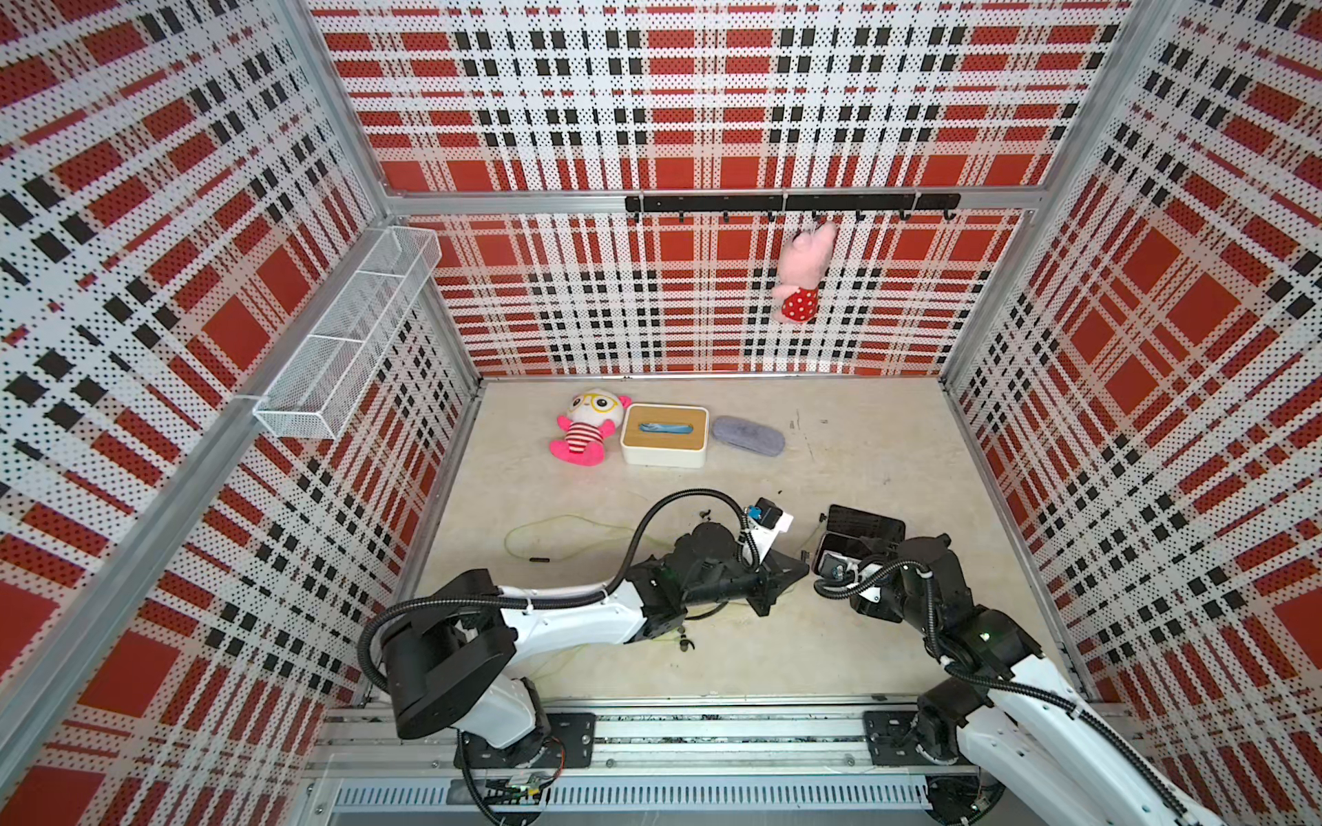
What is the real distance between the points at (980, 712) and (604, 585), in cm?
50.2
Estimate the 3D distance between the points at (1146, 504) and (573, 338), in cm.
110.2
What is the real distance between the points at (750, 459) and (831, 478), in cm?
17.3
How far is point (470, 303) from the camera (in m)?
1.10
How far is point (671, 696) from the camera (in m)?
0.81
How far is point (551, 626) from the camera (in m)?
0.49
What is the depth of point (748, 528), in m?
0.67
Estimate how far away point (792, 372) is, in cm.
128.6
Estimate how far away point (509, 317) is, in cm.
113.8
